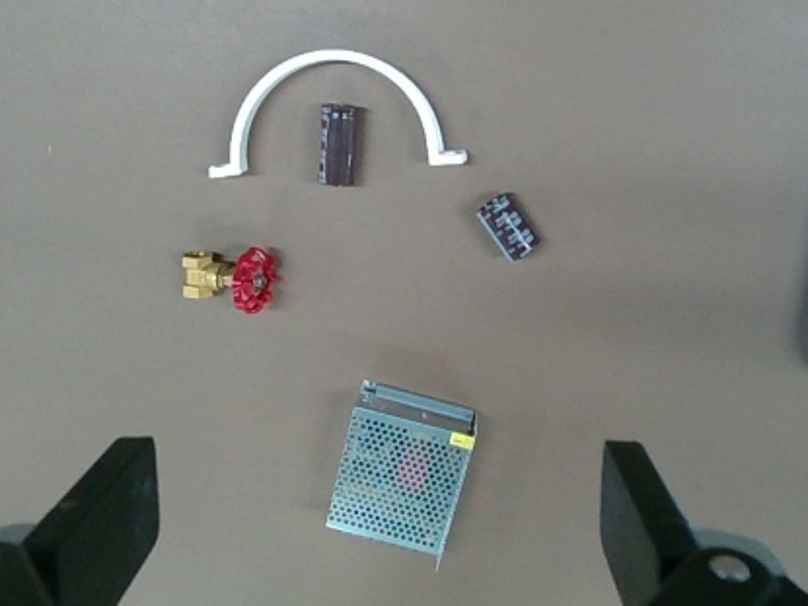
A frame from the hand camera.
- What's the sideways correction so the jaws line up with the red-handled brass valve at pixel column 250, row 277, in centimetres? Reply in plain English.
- For the fingers to line up with the red-handled brass valve at pixel column 250, row 277, the hand should shift 12.7 centimetres to the left.
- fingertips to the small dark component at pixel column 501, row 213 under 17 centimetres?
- No
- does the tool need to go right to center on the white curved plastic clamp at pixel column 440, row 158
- Yes
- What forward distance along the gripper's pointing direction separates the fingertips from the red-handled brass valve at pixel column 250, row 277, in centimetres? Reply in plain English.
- The red-handled brass valve at pixel column 250, row 277 lies ahead of the gripper tips, along the gripper axis, by 41.6 centimetres.
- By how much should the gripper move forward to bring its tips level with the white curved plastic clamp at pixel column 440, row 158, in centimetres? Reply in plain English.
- Only counting the approach direction, the white curved plastic clamp at pixel column 440, row 158 is forward of the fingertip plane by 41.4 centimetres.
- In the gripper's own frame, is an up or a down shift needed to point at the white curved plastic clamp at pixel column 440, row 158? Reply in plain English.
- In the gripper frame, the vertical direction toward the white curved plastic clamp at pixel column 440, row 158 is up.
